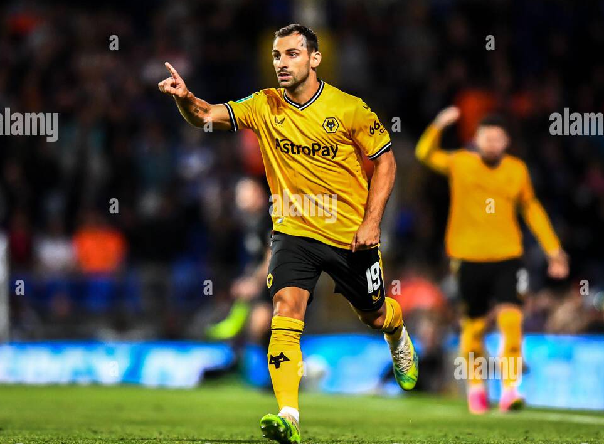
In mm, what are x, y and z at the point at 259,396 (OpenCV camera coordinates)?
(-490, 2037, 16200)

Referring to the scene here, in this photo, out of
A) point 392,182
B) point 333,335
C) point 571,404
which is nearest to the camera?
point 392,182

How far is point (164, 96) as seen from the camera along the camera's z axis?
22.3m

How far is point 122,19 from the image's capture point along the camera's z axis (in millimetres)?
23240

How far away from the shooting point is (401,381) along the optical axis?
1014cm

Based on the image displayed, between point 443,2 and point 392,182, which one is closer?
point 392,182

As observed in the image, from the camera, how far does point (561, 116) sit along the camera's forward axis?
22.0 meters

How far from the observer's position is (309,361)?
60.5ft

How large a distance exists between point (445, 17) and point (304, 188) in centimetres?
1565

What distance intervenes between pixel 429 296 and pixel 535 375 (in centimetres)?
324

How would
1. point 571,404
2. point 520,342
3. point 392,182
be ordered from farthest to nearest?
point 571,404 > point 520,342 > point 392,182

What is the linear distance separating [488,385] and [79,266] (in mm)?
6587

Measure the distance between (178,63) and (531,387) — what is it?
9.11 meters

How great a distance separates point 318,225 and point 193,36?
47.3ft

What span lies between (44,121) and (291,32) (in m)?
12.9

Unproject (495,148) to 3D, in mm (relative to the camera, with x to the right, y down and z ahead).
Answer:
(1770, -675, 12748)

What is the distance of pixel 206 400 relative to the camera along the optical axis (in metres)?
14.8

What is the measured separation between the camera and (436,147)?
41.9 feet

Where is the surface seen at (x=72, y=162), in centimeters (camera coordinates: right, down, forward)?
(-346, -90, 2100)

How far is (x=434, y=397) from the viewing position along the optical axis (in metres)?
16.7

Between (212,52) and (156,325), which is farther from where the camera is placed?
(212,52)

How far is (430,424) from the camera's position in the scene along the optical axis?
10953 millimetres

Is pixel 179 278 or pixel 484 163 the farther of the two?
pixel 179 278
